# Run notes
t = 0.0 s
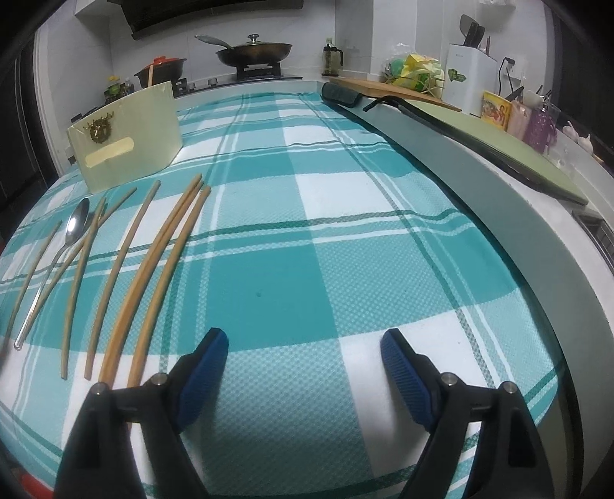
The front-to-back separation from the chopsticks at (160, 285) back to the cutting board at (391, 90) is 7.6 inches.
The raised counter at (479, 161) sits 5.8 inches from the camera.
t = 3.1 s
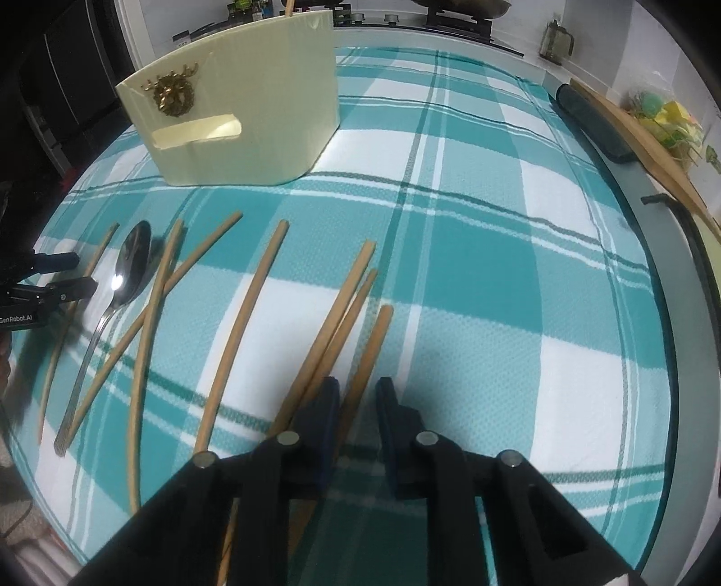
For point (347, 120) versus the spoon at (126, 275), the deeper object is point (347, 120).
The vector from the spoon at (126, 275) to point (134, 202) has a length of 4.9 inches.
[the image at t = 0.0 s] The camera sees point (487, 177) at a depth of 5.7 inches.
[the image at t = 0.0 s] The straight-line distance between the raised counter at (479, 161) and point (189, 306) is 9.9 inches.
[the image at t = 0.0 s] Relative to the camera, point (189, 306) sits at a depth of 5.0 inches.
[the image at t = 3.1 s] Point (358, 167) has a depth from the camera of 7.5 inches.
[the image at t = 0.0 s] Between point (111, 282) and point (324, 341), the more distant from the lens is point (111, 282).
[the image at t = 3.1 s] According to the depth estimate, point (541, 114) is 10.6 inches from the camera.
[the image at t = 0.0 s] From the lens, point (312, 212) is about 7.3 inches away.
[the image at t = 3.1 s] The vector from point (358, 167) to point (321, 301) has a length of 4.5 inches.
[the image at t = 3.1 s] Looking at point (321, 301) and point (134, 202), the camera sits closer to point (321, 301).
